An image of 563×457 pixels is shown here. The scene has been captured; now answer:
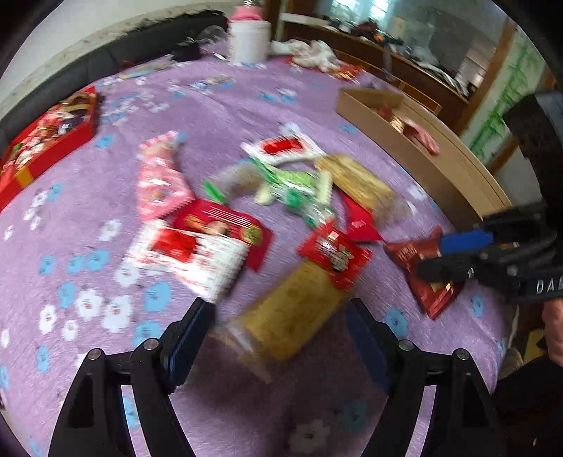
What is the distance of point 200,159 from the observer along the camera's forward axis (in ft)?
0.587

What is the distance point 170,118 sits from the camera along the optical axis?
0.679ft

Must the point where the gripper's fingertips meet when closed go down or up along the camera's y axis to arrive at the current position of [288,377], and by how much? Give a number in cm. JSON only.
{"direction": "down", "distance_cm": 4.3}

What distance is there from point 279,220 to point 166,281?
0.090m

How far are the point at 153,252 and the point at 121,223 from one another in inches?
2.20

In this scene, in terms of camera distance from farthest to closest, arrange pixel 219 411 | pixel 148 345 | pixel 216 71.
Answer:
pixel 216 71
pixel 219 411
pixel 148 345

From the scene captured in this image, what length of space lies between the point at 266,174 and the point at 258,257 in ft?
0.208

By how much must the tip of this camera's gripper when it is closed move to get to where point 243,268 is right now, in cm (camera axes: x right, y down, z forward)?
(-2.2, -1.8, 0.6)

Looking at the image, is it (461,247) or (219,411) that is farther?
(461,247)

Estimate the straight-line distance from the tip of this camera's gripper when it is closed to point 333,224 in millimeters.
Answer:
60

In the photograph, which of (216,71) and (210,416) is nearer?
(210,416)

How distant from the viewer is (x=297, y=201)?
15.0cm

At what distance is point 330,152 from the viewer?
207 millimetres

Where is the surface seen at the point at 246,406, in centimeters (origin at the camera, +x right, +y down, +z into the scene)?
(-1.8, 9.2, 9.4)

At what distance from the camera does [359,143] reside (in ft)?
0.750

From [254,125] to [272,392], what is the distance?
0.796 feet

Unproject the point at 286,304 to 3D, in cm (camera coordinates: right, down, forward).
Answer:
(0.5, 3.5, 11.9)

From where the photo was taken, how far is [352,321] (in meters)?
0.100

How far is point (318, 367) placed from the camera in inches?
4.36

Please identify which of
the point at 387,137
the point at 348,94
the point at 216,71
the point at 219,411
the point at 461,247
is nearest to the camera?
the point at 219,411

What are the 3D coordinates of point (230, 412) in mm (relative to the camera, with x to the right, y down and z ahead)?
(-27, 96, 91)

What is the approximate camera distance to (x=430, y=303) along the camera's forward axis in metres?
0.121

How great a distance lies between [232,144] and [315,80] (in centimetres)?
27.2

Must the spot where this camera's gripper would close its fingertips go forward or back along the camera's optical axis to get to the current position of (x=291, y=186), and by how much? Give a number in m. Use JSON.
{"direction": "forward", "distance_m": 0.022}

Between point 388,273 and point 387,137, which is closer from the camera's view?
point 388,273

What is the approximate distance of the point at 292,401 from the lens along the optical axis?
3.89 inches

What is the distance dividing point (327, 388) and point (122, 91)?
20.51 inches
